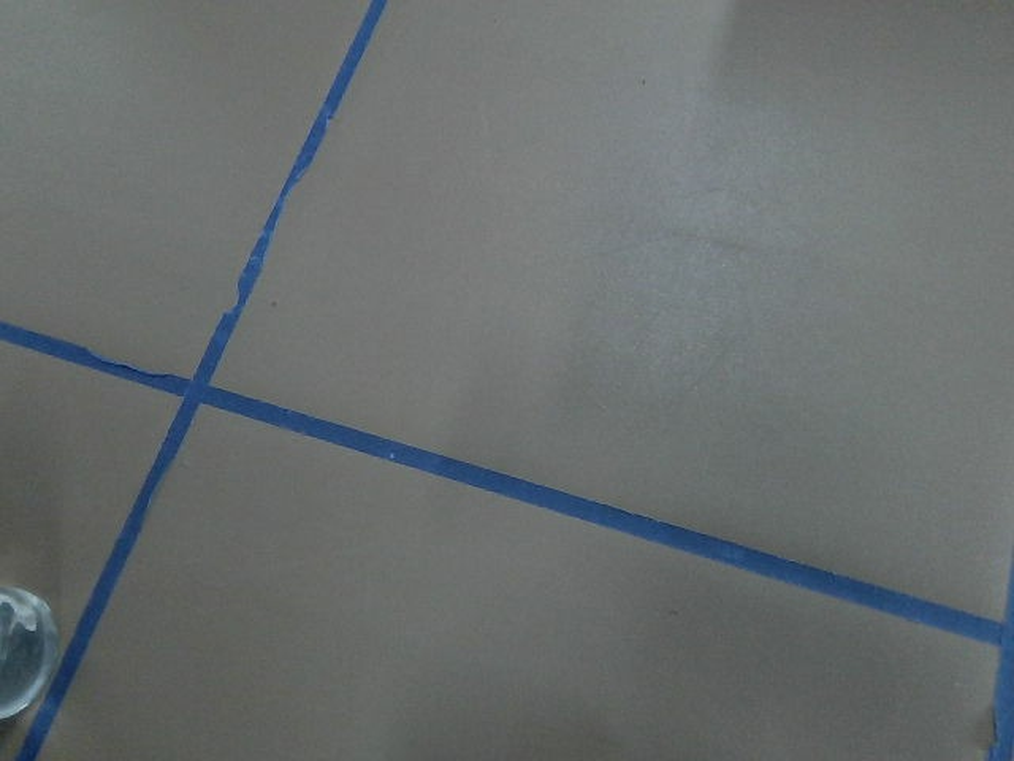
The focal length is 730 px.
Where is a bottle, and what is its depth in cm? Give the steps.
Pixel: (29, 642)
Edge pixels: (29, 593), (29, 704)
Size in the image = 704 - 593 = 111 px
Physical size ≈ 5.1 cm
Distance = focal length * physical size / size in the image = 730 * 5.1 / 111 = 33.5 cm
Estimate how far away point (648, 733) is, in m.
0.316
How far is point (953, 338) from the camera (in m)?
0.356
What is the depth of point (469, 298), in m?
0.386
